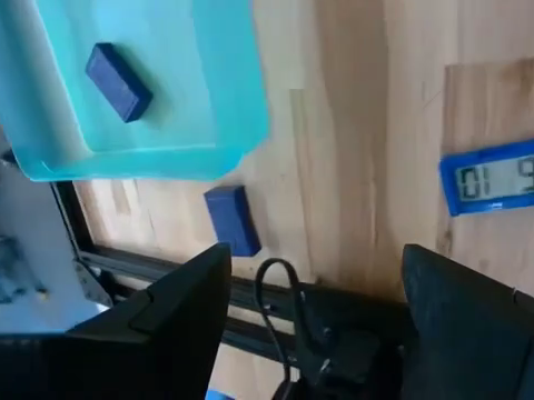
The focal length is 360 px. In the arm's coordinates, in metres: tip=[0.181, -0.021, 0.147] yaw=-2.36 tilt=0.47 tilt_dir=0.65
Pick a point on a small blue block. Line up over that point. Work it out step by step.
Small blue block: at (226, 199)
Going straight down, the gripper lands at: (400, 173)
Offset right in the picture ≈ -0.138 m
Offset up in the picture ≈ -0.034 m
Picture right, in the arm's axes = (cos(yaw), sin(yaw)) = (cos(-2.36), sin(-2.36)) = (-0.710, -0.704)
Picture up, in the arm's axes = (-sin(yaw), cos(yaw)) = (0.704, -0.710)
Move = offset right * picture right + offset up * picture up = -0.138 * (-0.710, -0.704) + (-0.034) * (0.704, -0.710) = (0.074, 0.121) m
Goal = tip + move = (0.181, -0.021) + (0.074, 0.121) = (0.255, 0.100) m
Distance to move = sqrt(0.074^2 + 0.121^2) = 0.142 m
Lined up already (within 0.02 m)? 0.142 >= 0.02, so no
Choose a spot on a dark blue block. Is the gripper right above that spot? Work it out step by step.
Dark blue block: at (127, 93)
Going straight down, the gripper lands at: (400, 173)
Offset right in the picture ≈ -0.226 m
Offset up in the picture ≈ 0.053 m
Picture right, in the arm's axes = (cos(yaw), sin(yaw)) = (cos(-2.36), sin(-2.36)) = (-0.710, -0.704)
Picture up, in the arm's axes = (-sin(yaw), cos(yaw)) = (0.704, -0.710)
Move = offset right * picture right + offset up * picture up = -0.226 * (-0.710, -0.704) + 0.053 * (0.704, -0.710) = (0.198, 0.121) m
Goal = tip + move = (0.181, -0.021) + (0.198, 0.121) = (0.379, 0.100) m
Distance to move = sqrt(0.198^2 + 0.121^2) = 0.232 m
Lined up (within 0.02 m)? 0.232 >= 0.02, so no
